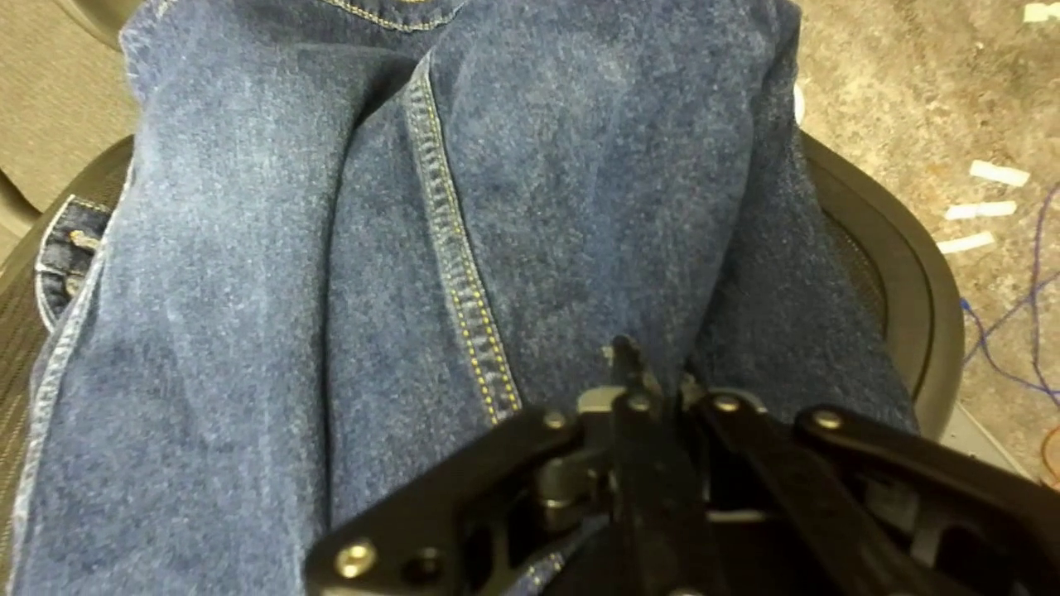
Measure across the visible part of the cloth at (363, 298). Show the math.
True span: about 29.4 cm
Opposite edges: (74, 298), (855, 298)
Span in the image = 855 - 74 = 781 px
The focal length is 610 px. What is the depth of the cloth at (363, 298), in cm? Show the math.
Depth = focal length * true span / span in the image = 610 * 29.4 / 781 = 23.0 cm
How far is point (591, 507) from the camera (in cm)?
12.6
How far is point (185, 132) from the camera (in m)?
0.279
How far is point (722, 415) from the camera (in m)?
0.123
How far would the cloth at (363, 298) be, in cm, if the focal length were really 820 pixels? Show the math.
Depth = focal length * true span / span in the image = 820 * 29.4 / 781 = 30.9 cm
